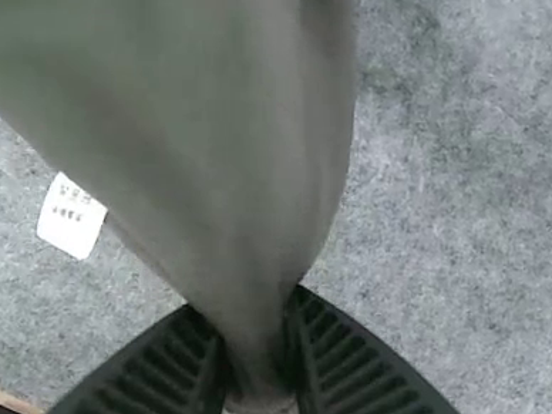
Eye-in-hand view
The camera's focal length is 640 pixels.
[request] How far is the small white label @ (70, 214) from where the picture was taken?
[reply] ~237 mm.
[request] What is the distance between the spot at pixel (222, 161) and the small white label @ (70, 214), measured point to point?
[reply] ~112 mm.
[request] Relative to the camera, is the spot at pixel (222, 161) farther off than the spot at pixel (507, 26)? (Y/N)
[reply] N.
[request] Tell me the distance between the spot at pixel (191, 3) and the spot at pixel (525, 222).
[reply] ~165 mm.
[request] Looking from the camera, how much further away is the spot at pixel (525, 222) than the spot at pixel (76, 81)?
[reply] ~96 mm.
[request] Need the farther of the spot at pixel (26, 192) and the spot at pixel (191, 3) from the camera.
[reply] The spot at pixel (26, 192).
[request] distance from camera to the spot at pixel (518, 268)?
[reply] ~255 mm.
